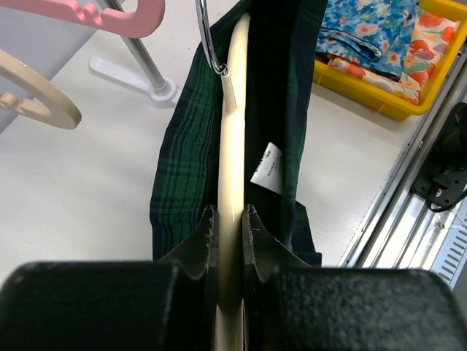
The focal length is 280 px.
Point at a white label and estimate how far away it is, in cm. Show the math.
Position in the image: (268, 173)
Edge pixels: (265, 187), (282, 154)
Apparent span = √((282 − 265)² + (187 − 154)²) = 37 px
Actual span ≈ 2.6 cm
Distance from the camera = focal length × actual span ÷ apparent span = 280 × 2.6 ÷ 37 = 19.7 cm
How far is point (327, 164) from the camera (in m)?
0.510
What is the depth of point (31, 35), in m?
0.553
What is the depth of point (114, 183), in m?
0.533
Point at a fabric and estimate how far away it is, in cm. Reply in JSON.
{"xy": [281, 45], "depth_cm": 21.3}
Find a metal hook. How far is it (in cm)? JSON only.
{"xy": [224, 71], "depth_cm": 14.0}
